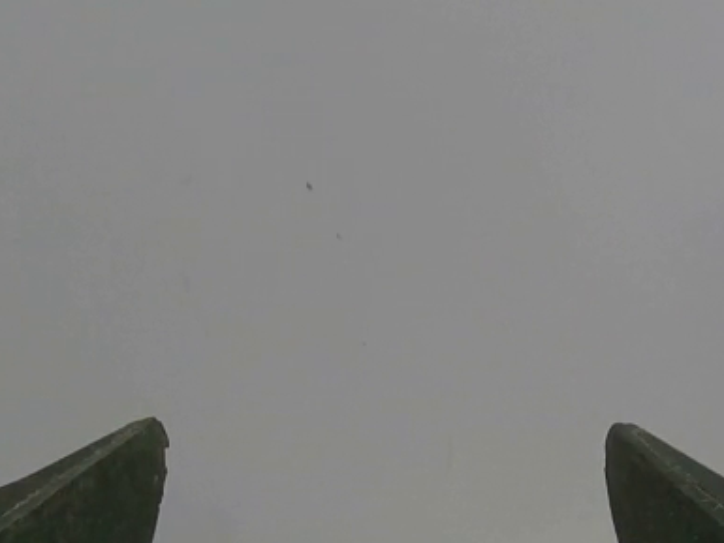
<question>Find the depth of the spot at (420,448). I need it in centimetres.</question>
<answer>43.6 centimetres</answer>
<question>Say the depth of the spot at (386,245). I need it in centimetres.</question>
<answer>40.8 centimetres</answer>
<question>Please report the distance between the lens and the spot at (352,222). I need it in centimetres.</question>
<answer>39.7 centimetres</answer>
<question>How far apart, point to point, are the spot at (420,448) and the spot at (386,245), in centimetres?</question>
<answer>12.6 centimetres</answer>
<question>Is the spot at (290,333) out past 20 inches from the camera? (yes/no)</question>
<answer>No</answer>
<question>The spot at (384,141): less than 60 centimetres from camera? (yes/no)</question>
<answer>Yes</answer>
